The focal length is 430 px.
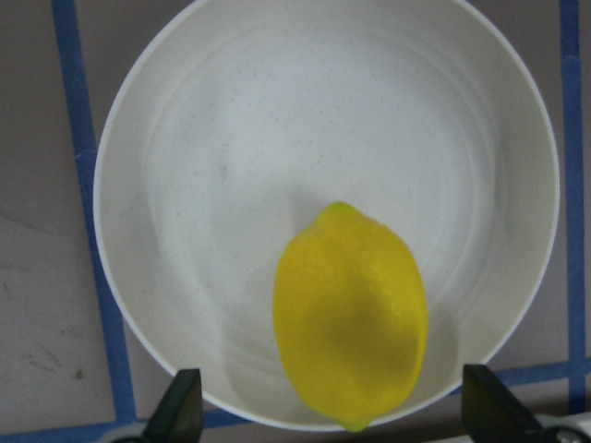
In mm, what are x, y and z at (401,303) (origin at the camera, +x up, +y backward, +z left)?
(-30, -156, -38)

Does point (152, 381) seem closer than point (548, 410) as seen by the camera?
Yes

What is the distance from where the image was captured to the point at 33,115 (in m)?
0.190

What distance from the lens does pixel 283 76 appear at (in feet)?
0.638

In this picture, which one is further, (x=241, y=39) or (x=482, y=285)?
(x=482, y=285)

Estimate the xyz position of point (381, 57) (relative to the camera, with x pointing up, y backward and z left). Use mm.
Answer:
(75, -196, -38)

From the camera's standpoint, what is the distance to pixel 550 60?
0.208 metres

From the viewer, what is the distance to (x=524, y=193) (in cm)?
19.8

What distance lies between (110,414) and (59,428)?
2.5 centimetres

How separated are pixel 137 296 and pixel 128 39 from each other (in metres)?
0.113

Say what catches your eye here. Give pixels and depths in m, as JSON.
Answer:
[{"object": "lemon", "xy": [351, 313], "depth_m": 0.155}]

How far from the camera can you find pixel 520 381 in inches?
8.99

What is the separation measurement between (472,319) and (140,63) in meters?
0.183

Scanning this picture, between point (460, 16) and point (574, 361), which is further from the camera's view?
point (574, 361)

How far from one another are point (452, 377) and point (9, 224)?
213mm

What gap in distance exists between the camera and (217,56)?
0.185 meters

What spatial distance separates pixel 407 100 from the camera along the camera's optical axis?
0.201 metres

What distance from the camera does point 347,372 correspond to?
158 mm
